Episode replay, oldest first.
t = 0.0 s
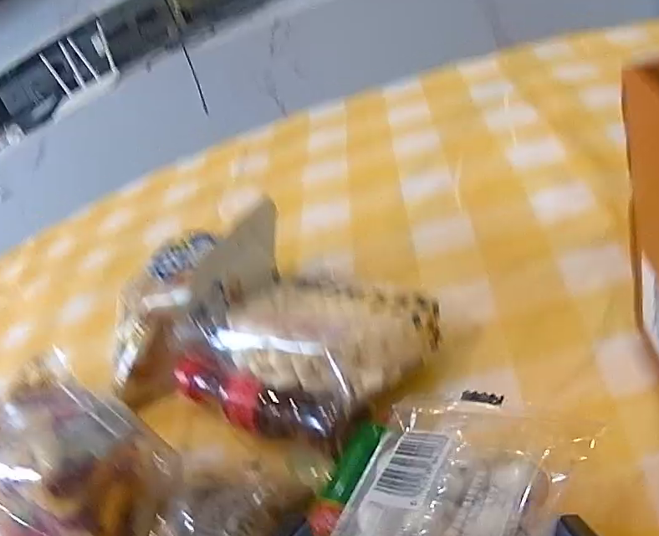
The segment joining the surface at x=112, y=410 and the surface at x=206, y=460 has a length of 54mm.
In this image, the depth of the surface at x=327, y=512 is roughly 192mm.
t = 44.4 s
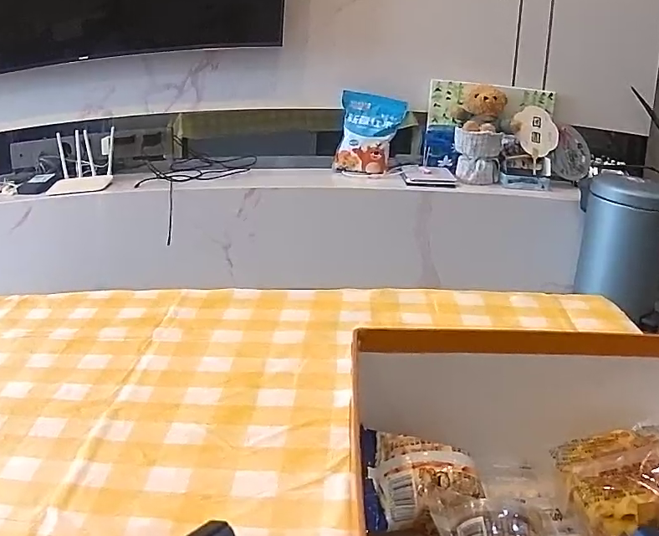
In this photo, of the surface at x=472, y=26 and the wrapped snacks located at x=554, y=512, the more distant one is the surface at x=472, y=26.
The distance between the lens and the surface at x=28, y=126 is 1888mm.
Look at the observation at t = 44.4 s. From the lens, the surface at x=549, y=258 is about 1722mm away.
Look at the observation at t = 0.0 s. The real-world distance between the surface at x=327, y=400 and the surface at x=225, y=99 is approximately 1384mm.
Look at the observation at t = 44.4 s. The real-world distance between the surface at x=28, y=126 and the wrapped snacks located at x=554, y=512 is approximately 2025mm.
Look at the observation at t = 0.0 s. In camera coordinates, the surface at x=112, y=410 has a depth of 223mm.
